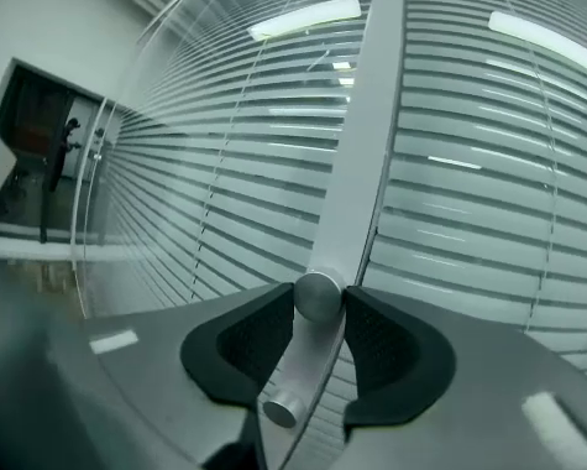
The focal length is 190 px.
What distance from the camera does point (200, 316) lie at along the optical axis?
0.077m

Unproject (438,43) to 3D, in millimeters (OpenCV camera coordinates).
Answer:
(127, -170, 82)

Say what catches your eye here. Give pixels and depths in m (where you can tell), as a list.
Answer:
- post (367, 113): 0.108 m
- round metal knob (318, 293): 0.117 m
- dark doorway (41, 167)

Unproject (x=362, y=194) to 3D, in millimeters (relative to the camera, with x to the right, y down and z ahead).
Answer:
(46, -26, 115)

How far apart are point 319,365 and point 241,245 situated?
5.20 inches

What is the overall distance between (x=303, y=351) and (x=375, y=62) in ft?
0.774

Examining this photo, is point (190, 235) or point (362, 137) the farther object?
point (190, 235)

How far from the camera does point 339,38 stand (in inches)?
5.37

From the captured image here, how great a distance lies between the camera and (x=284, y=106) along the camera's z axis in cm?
17.5

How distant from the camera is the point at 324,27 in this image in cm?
14.2

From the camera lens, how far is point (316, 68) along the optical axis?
15.4 centimetres

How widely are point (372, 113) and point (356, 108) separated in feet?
0.042

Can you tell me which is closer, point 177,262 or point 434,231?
point 434,231

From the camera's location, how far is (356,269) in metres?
0.121

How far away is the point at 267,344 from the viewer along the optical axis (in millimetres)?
97

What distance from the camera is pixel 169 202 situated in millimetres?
276

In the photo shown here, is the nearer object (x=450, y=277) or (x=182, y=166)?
(x=450, y=277)

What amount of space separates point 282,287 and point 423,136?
0.143 metres
